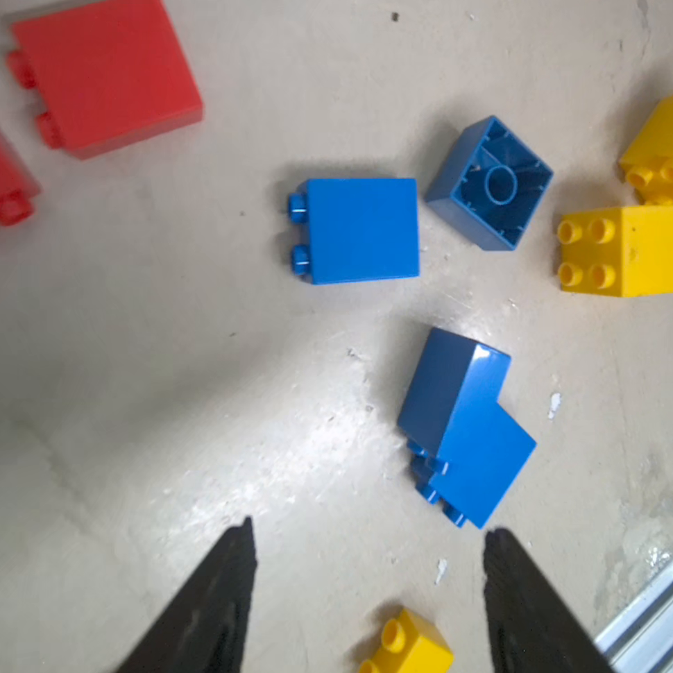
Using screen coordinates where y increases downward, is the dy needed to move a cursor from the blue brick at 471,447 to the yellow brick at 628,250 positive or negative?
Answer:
negative
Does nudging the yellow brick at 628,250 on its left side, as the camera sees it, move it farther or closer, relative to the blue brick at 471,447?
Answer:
farther
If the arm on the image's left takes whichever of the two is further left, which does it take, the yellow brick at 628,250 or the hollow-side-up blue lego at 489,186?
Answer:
the hollow-side-up blue lego
